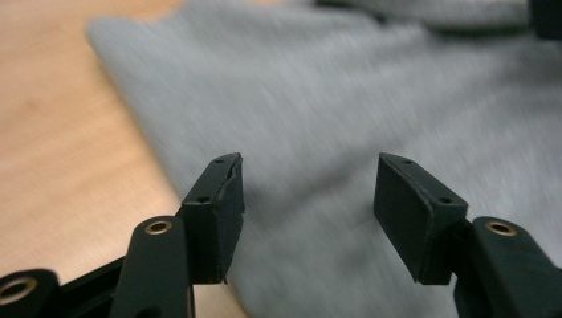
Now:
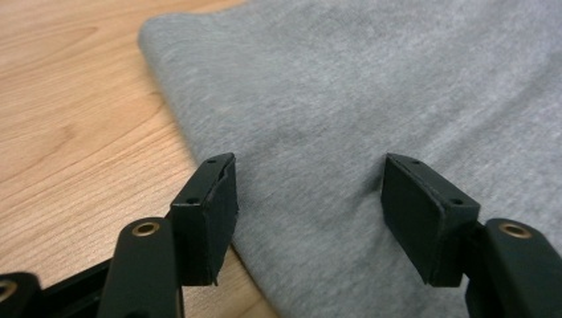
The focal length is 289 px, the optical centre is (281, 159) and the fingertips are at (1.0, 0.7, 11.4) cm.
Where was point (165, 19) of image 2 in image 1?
[106, 24]
